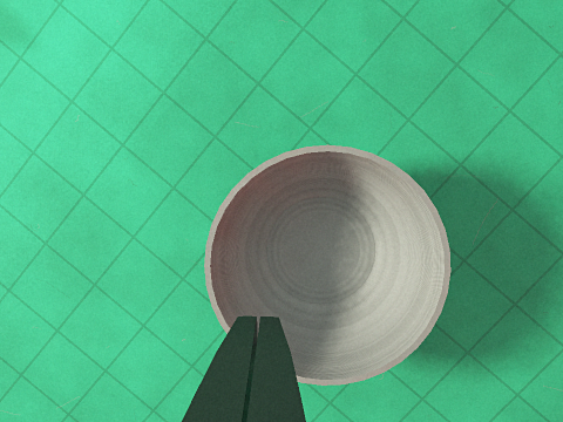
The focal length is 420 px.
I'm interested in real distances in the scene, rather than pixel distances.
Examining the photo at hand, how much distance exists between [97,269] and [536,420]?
288 mm

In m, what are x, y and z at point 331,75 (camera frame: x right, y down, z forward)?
(0.029, -0.079, 0.247)

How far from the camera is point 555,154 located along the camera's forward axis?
0.246 meters

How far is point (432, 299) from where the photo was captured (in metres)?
0.213

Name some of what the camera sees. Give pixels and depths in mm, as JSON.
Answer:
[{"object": "bowl", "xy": [331, 260], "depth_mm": 254}]

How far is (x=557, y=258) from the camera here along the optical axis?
0.827 ft

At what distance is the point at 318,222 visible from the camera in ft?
0.826

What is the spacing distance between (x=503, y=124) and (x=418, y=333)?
0.131m

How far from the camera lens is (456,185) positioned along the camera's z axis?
9.85 inches

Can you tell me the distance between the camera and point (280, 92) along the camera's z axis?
0.817ft

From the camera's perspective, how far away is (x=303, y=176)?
23.4 centimetres

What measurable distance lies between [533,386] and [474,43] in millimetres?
208

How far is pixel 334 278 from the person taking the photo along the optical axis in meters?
0.255

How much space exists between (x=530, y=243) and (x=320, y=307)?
130mm

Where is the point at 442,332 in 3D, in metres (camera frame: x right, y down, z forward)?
(0.099, 0.074, 0.259)
